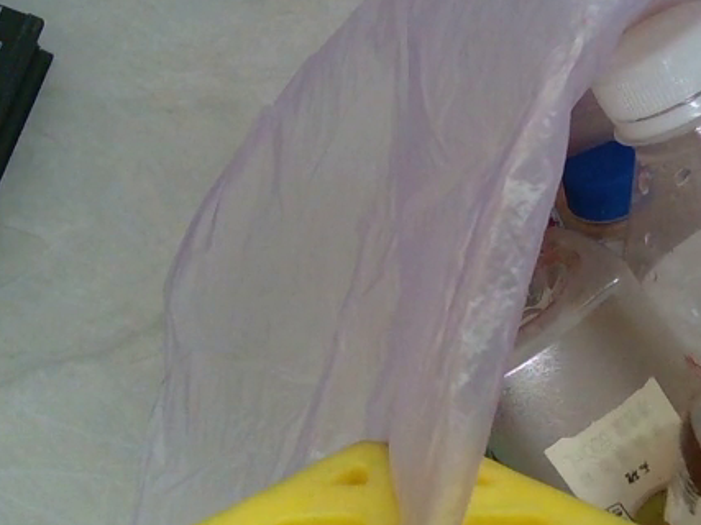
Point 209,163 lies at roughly 15.0 inches from the camera.
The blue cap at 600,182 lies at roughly 7.1 inches from the camera.
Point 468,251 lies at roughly 3.0 inches from the camera.
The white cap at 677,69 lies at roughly 5.3 inches from the camera.
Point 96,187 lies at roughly 14.2 inches from the camera.
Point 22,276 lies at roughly 13.5 inches from the camera.
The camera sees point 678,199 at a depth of 6.1 inches.
